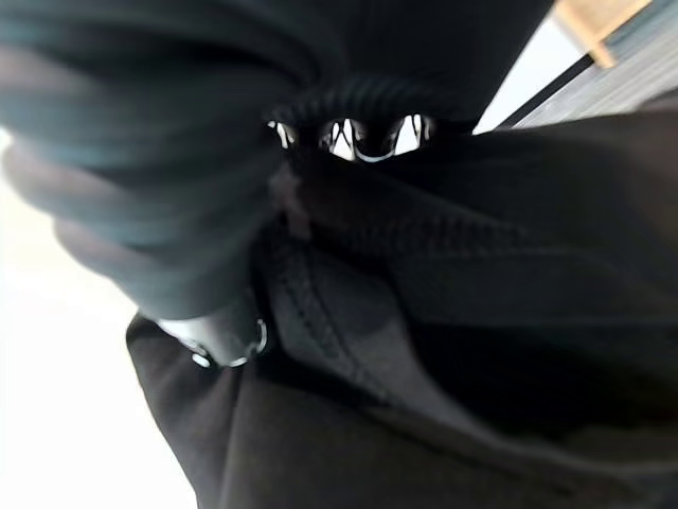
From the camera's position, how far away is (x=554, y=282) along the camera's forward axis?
7.6cm

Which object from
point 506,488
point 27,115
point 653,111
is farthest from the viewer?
point 653,111

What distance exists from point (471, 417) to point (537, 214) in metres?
0.050

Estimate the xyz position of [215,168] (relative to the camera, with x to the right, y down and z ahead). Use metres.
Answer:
(-0.017, -0.017, 0.054)

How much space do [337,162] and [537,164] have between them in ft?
0.174

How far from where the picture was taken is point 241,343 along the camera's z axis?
0.274ft

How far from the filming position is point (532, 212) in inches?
3.24

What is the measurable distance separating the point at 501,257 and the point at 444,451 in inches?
1.78

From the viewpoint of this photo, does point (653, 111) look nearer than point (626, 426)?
No

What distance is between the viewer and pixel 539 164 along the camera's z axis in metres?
0.089

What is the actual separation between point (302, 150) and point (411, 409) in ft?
0.244

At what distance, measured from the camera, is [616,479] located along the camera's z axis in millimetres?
64

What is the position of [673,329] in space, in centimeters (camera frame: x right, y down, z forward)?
(7.4, 1.2, 7.0)

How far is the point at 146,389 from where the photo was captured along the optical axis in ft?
0.342

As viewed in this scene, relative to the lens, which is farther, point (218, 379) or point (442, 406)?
point (218, 379)

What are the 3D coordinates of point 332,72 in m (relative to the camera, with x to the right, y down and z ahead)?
(0.002, -0.035, 0.059)

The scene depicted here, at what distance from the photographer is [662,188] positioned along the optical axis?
81mm

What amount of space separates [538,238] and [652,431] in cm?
4.4

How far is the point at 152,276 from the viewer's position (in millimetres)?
64

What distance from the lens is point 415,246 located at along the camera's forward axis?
8.0 cm

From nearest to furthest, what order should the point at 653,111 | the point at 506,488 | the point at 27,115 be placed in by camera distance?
the point at 27,115
the point at 506,488
the point at 653,111

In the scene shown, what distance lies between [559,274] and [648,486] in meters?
0.044
